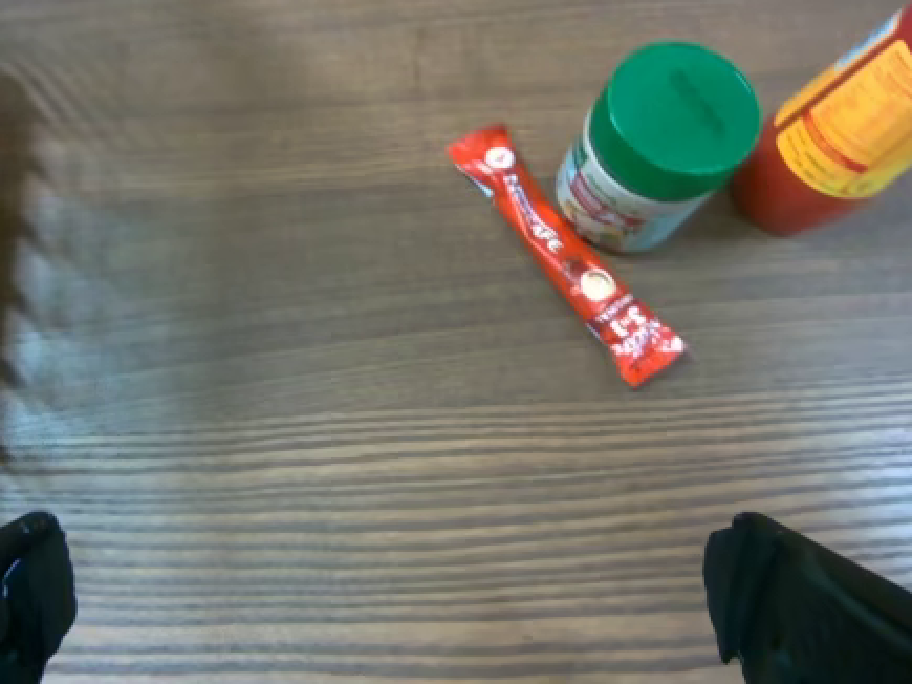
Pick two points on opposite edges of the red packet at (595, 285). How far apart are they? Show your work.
Real size ≈ 15.4 cm
Opposite edges: (475, 132), (661, 370)
Size in the image = √((661 - 475)² + (370 - 132)²) = 302 px
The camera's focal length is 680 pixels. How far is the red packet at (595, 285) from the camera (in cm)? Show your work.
Depth = focal length × real size / size in the image = 680 × 15.4 / 302 = 34.7 cm
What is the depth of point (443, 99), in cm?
37.8
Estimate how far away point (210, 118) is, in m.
0.371
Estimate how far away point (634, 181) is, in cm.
29.0
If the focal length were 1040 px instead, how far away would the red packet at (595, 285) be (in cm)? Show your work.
Depth = focal length × real size / size in the image = 1040 × 15.4 / 302 = 53.0 cm
